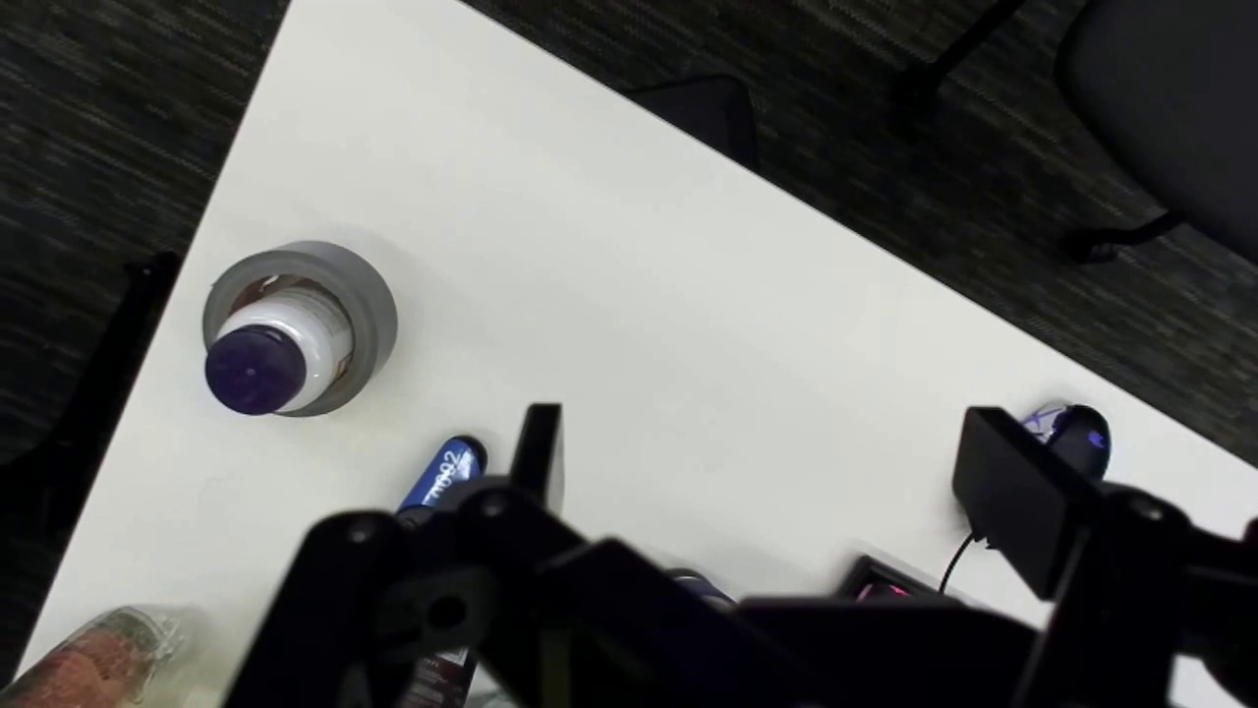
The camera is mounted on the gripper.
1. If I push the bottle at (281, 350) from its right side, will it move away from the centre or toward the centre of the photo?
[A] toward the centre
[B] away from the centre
[B] away from the centre
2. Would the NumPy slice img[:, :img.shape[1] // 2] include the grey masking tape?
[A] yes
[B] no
[A] yes
